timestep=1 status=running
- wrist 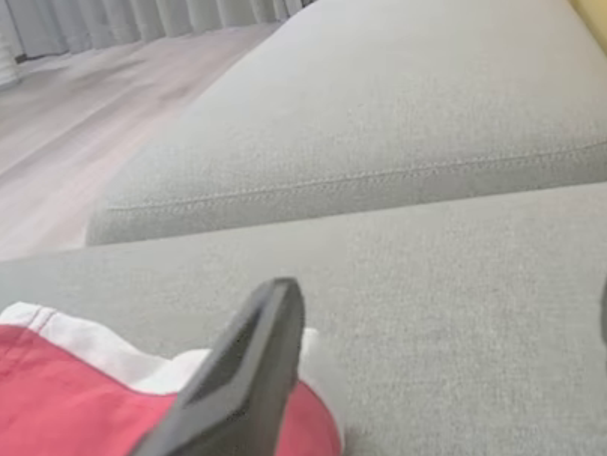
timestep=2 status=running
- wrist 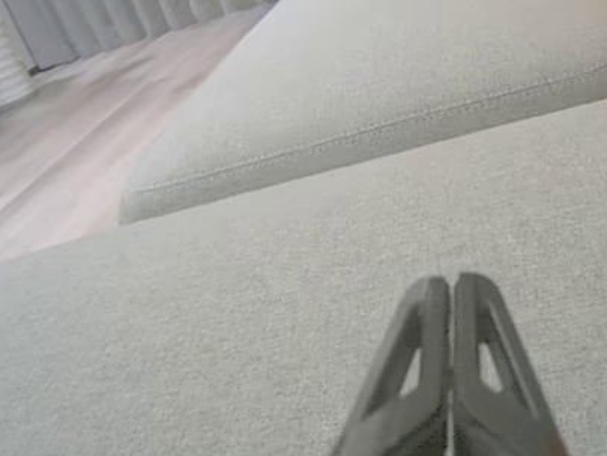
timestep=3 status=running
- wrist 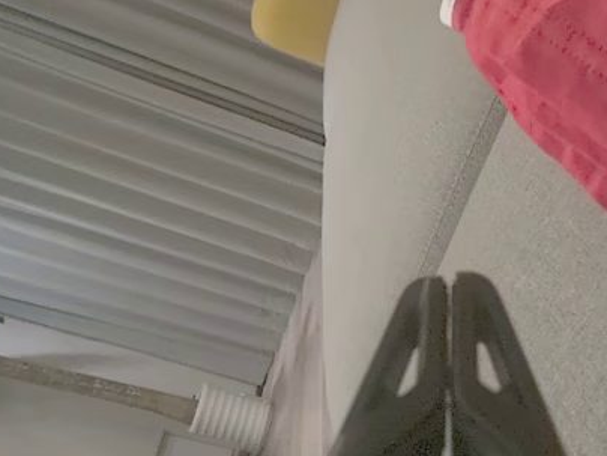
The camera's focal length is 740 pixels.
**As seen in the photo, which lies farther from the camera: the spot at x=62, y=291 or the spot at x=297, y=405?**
the spot at x=62, y=291

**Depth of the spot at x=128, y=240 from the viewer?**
14.0 feet

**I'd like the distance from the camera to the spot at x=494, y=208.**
1.2 feet

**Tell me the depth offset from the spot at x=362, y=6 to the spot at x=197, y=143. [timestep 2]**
-0.7 feet

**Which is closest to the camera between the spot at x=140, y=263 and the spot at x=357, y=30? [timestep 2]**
the spot at x=140, y=263

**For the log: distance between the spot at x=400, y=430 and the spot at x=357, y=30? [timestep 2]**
2.7 feet

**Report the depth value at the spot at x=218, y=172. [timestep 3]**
13.5 feet

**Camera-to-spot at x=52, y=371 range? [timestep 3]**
12.6 feet

